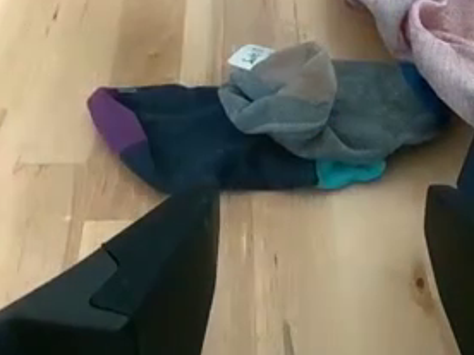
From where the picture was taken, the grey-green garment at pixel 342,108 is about 30.9 centimeters away.
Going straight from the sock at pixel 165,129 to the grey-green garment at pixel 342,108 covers 10.1 centimeters.
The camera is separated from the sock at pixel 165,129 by 31.7 centimeters.
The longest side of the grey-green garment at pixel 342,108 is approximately 12.2 centimeters.
